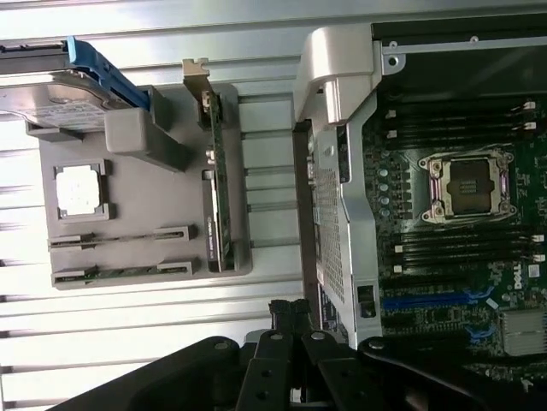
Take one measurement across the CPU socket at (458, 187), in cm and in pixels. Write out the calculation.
Real span ≈ 8.3 cm
Opposite edges: (430, 189), (507, 184)
Span in pixels = sqrt((507 - 430)^2 + (189 - 184)^2) = 77 px
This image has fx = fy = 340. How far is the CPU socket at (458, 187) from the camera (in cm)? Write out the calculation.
Depth = focal length * real span / span in pixels = 340 * 8.3 / 77 = 36.6 cm
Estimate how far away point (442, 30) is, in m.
0.201
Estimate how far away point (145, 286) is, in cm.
37.1
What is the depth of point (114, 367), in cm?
37.3
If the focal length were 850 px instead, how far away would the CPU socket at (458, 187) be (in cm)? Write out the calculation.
Depth = focal length * real span / span in pixels = 850 * 8.3 / 77 = 91.6 cm
